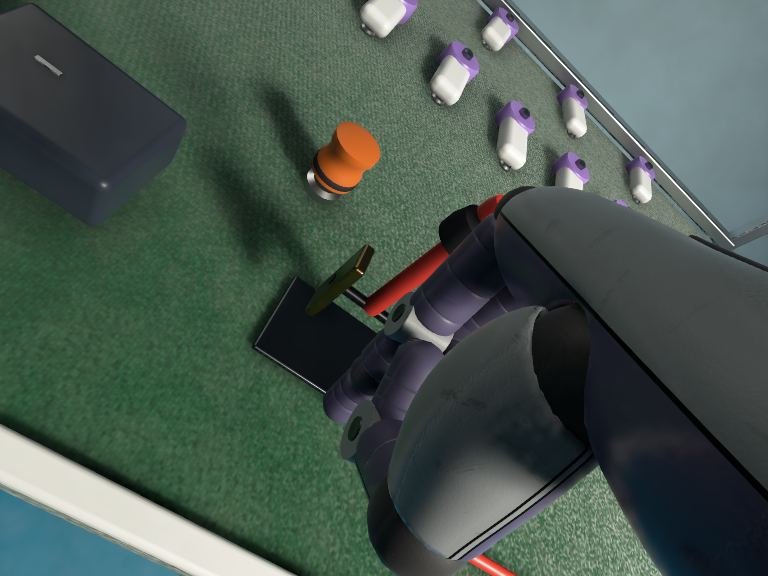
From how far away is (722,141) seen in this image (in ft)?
6.733

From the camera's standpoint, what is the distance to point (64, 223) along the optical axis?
1.184 ft

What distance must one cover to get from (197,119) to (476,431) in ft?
1.604

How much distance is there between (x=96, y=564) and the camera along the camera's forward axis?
88.9 centimetres

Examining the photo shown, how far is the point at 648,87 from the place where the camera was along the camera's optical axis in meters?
1.990

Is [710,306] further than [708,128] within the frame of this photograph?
No

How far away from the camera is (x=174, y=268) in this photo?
39.6 cm

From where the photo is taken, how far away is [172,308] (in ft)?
1.248

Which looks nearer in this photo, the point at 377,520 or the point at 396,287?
the point at 377,520

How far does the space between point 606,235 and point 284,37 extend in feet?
2.144

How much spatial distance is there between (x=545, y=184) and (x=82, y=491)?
0.855m

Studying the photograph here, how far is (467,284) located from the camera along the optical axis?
0.464 ft

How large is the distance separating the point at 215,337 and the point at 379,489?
314 mm

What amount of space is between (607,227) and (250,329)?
36.2cm

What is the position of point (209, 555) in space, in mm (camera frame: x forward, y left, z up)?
(306, 112, -171)

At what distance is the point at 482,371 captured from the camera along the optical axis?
8.3cm

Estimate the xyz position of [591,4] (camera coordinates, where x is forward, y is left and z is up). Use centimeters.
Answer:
(184.8, -80.2, 109.5)

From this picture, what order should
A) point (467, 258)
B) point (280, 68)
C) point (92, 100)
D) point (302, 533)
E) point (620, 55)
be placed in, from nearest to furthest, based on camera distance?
point (467, 258), point (92, 100), point (302, 533), point (280, 68), point (620, 55)

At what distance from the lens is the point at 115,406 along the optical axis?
0.327 m

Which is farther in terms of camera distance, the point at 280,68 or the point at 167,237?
the point at 280,68

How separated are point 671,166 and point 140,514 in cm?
249.0

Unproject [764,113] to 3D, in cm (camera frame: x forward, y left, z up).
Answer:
(193.6, -153.9, 70.6)

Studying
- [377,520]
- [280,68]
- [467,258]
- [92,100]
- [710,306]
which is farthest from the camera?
[280,68]
